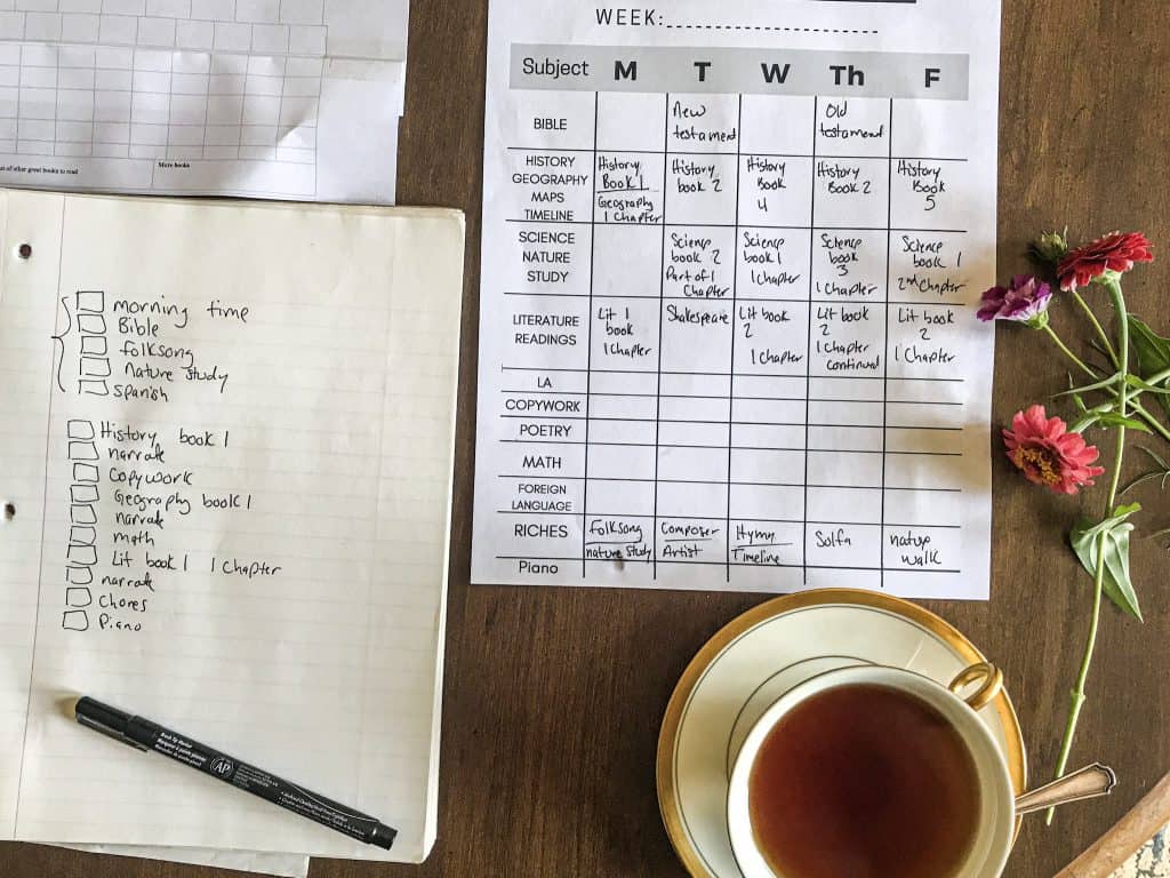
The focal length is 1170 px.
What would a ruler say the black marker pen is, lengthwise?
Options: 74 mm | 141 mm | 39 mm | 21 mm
141 mm
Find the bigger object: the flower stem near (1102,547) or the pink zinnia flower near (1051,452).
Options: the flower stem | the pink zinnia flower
the flower stem
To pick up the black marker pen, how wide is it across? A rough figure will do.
10 mm
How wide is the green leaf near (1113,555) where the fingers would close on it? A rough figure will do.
21 mm
